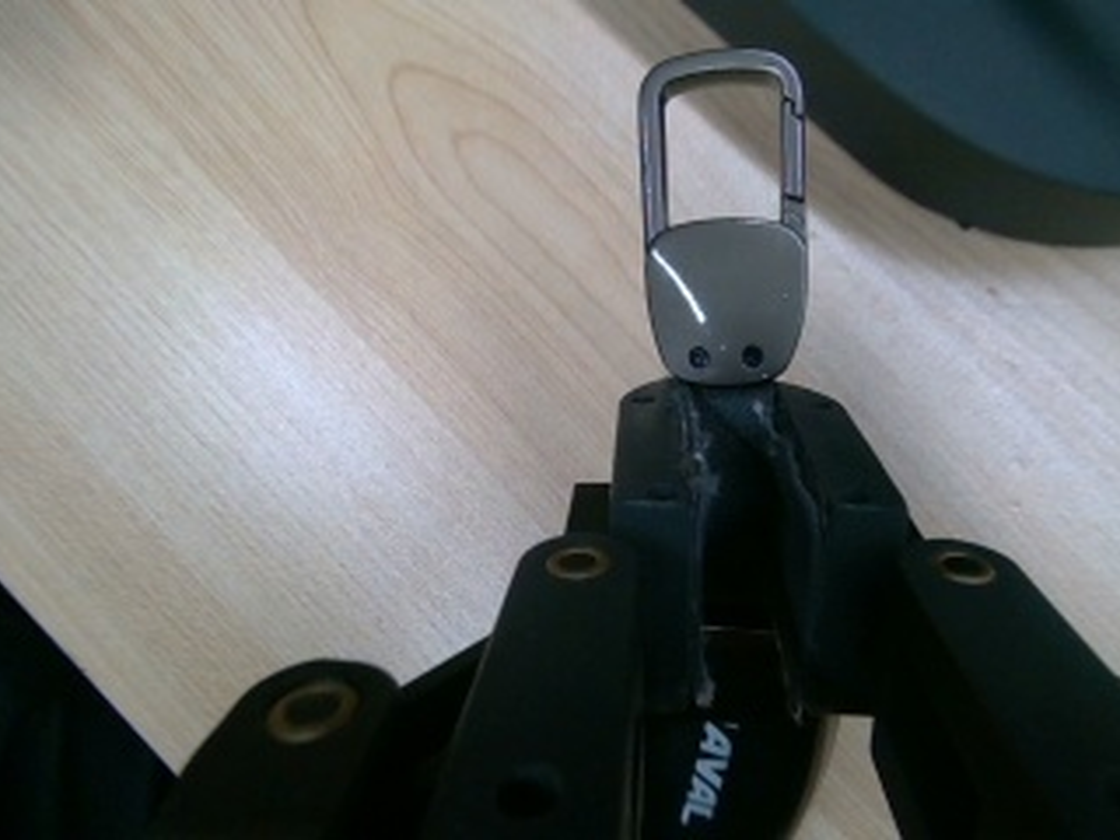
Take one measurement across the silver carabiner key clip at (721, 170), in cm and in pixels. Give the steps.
True size ≈ 4.3 cm
Edges: (719, 50), (727, 382)
Size in pixels = √((727 − 719)² + (382 − 50)²) = 332 px
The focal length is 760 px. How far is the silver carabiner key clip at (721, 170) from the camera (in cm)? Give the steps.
Distance = focal length × true size / size in pixels = 760 × 4.3 / 332 = 9.8 cm
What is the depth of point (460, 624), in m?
0.16
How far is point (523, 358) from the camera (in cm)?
16.3
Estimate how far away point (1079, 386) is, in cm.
16.2
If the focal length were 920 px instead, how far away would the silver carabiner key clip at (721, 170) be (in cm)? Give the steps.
Distance = focal length × true size / size in pixels = 920 × 4.3 / 332 = 11.9 cm
